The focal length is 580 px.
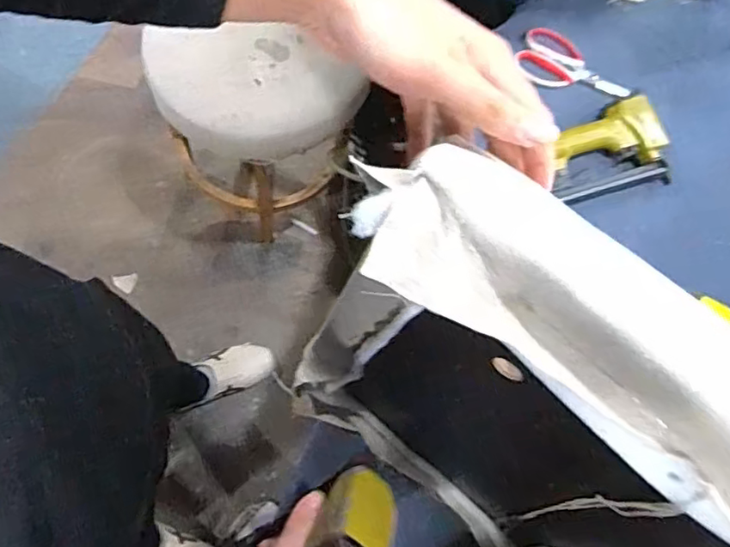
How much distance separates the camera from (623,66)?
945 mm

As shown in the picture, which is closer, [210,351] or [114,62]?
[210,351]

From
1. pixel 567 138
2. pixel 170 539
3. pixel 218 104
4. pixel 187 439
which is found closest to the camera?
pixel 567 138

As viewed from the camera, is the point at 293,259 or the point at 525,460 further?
the point at 293,259

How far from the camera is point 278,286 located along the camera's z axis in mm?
1520

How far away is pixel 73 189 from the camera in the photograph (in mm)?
1512

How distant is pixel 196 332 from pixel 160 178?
0.46 metres

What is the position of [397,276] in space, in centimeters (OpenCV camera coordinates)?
(1.6, 0.1, 32.5)

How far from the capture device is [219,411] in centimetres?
141.5

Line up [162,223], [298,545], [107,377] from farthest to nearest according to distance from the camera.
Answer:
[162,223]
[107,377]
[298,545]

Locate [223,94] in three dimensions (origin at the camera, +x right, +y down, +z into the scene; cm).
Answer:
(-26.2, -32.9, 102.9)

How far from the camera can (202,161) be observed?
5.130 ft

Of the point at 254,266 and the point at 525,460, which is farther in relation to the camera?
the point at 254,266

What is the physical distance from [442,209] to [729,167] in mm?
787

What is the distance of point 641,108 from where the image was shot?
84.9 centimetres

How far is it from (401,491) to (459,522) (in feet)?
0.23

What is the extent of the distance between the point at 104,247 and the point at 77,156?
0.29 m

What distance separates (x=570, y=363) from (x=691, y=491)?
91 millimetres

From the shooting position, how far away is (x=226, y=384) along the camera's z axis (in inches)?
55.26

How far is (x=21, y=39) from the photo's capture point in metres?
1.57

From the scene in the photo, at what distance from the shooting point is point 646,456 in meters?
0.35

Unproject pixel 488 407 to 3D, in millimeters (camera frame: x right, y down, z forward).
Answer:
(123, 136, 630)

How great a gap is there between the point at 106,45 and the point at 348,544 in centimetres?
167.9
